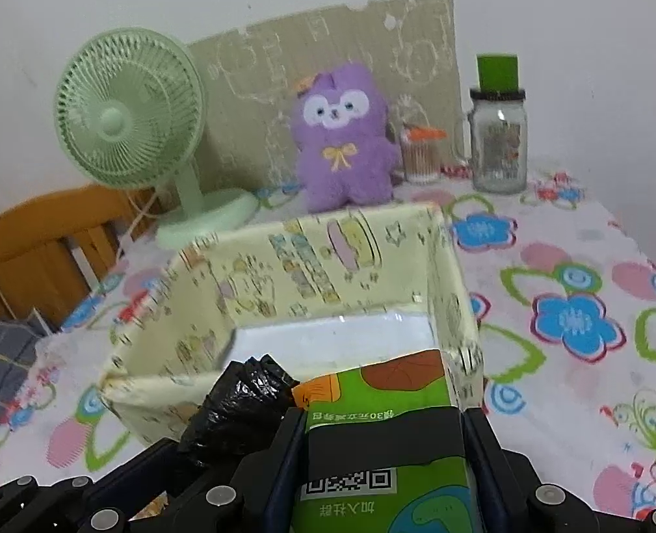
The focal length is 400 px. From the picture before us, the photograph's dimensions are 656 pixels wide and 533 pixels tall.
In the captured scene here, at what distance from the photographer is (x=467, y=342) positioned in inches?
6.00

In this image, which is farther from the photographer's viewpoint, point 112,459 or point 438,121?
point 438,121

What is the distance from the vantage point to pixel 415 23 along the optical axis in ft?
1.668

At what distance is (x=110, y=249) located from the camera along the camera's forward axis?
757 mm

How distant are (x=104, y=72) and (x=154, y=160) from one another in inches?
5.27

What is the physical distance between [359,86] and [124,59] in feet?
1.036

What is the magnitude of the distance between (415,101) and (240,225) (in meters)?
0.322

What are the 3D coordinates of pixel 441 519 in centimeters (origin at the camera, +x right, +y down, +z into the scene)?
(2.2, 5.1, 6.8)

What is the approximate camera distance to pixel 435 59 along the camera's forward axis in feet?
1.750

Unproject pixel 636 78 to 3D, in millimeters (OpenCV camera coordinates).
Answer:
(489, -340, 466)

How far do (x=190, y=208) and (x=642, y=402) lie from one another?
0.593 meters

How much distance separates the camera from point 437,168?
553 mm

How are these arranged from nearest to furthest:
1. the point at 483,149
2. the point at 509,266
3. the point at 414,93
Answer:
the point at 509,266 < the point at 483,149 < the point at 414,93

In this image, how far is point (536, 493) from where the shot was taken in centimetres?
6.5

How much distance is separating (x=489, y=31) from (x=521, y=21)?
54 millimetres

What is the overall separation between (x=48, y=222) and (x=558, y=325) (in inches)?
36.96

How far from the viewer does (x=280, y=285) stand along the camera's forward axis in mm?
310

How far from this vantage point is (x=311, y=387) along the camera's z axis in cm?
12.2

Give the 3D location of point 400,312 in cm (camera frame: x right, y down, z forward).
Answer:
(5.6, 3.5, 30.5)

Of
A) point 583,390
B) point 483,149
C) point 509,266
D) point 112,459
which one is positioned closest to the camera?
point 583,390

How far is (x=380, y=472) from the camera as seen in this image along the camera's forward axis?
82 mm

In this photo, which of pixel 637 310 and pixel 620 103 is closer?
pixel 637 310

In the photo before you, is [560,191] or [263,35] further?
[263,35]
